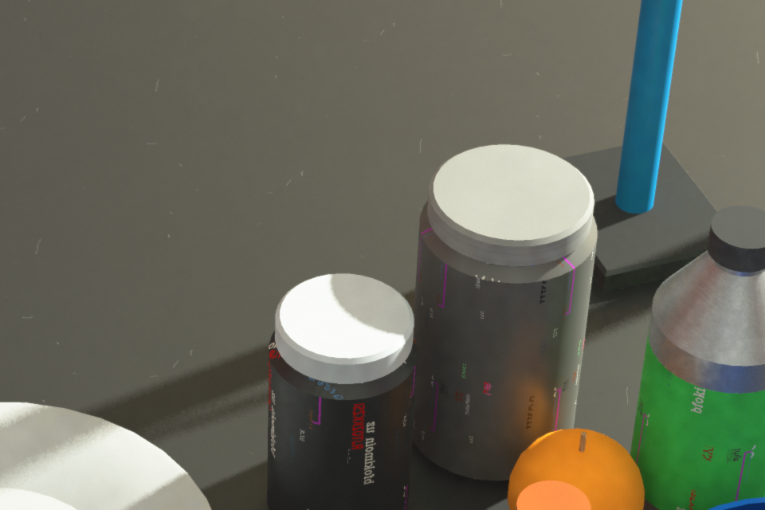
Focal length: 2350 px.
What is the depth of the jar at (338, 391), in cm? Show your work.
Real size: about 6.4 cm
Edges: (269, 391), (415, 393)
Size in pixels = sqrt((415 - 269)^2 + (393 - 391)^2) = 146 px
Depth = focal length * real size / size in pixels = 2350 * 6.4 / 146 = 103.0 cm
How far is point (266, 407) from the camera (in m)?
1.15
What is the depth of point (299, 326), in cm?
101.2
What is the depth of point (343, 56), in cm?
138.4
